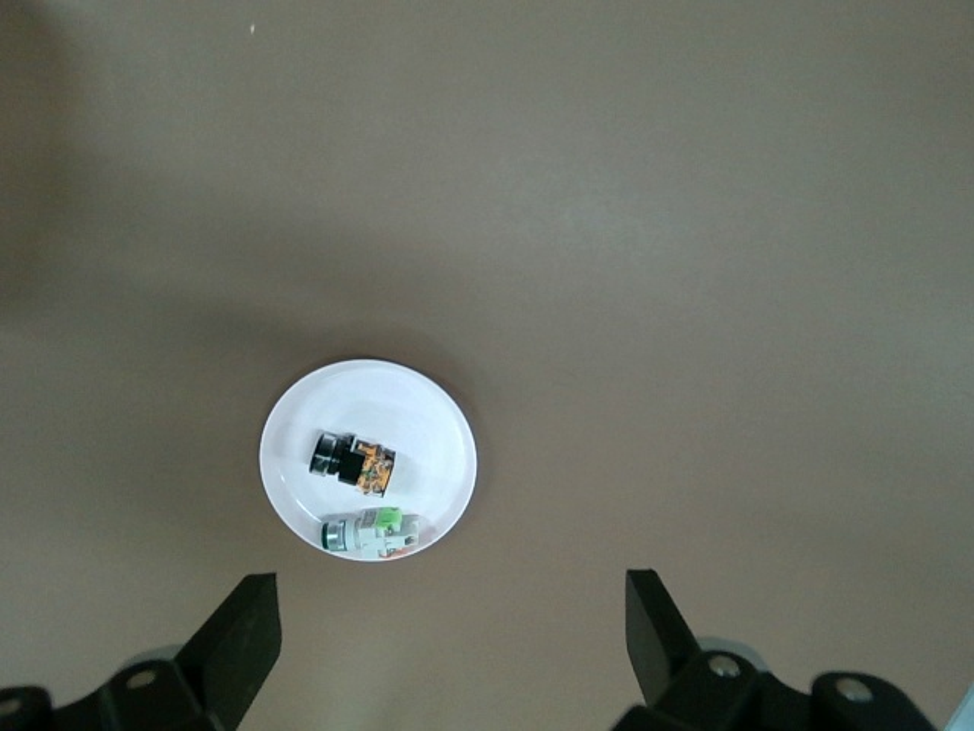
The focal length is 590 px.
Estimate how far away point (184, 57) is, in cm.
43.6
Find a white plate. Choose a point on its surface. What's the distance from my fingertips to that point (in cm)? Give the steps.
Where the fingertips would meet: pixel (451, 582), depth ≈ 16.4 cm
White plate: pixel (373, 399), depth ≈ 50.2 cm
Forward = object depth − fingertip depth = 50.2 − 16.4 = 33.8 cm
Right of the fingertips ≈ -8.9 cm
Down from the fingertips ≈ -3.3 cm
Distance = √(forward² + right² + down²) = √(33.8² + (-8.9)² + (-3.3)²) = 35.1 cm
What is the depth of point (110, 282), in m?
0.474
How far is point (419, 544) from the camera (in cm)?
52.5
